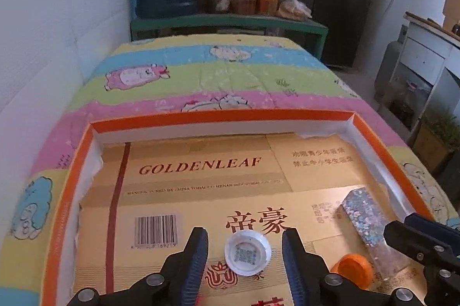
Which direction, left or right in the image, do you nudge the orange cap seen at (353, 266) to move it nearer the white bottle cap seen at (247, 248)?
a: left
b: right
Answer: a
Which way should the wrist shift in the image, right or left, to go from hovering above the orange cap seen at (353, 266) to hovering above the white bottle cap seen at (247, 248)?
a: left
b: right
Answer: a
